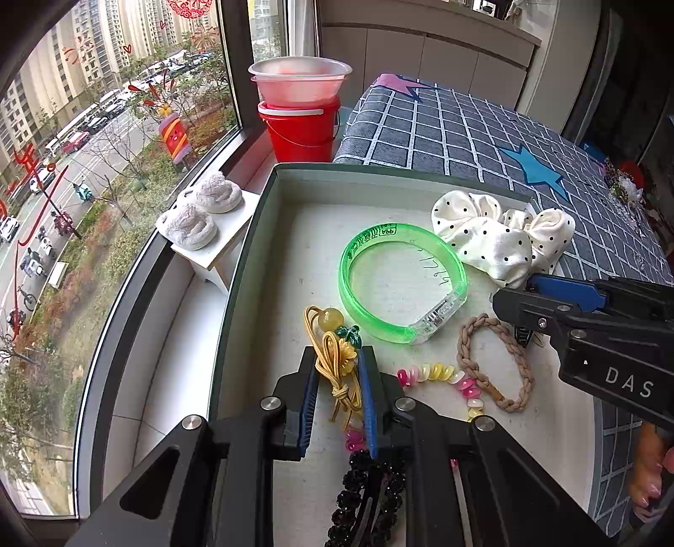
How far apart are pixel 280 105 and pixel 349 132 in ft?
2.510

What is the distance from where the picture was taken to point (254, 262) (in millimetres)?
134

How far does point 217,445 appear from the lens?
0.063 metres

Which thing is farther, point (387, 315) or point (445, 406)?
point (387, 315)

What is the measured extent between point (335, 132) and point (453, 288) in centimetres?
106.0

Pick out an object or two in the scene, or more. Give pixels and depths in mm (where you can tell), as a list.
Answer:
- yellow cord charm (333, 358)
- tray (256, 221): 137 mm

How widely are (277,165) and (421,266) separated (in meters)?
0.118

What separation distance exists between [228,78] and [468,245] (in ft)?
3.763

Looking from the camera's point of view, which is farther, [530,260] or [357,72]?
[357,72]

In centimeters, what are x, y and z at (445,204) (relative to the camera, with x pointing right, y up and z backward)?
(7.4, 5.9, -16.6)

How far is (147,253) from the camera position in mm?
625

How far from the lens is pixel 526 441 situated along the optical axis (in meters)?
0.105

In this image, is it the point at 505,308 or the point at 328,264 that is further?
the point at 328,264

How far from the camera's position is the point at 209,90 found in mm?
661

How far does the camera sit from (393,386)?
0.305 feet

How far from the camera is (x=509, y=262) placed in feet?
0.418

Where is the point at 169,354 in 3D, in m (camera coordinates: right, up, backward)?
(-0.539, -0.210, -0.674)

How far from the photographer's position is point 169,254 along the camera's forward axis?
664 millimetres
